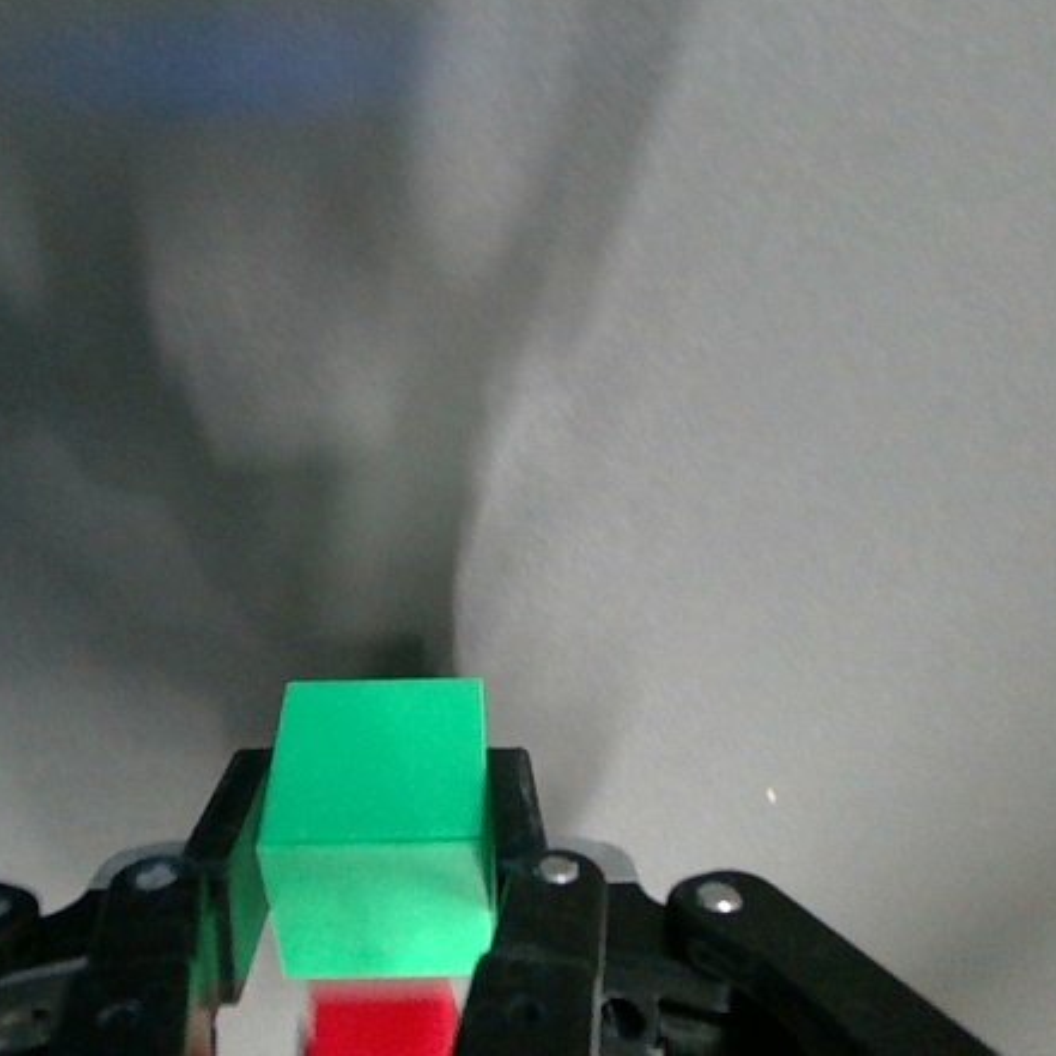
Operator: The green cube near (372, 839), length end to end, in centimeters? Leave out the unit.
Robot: 4.7
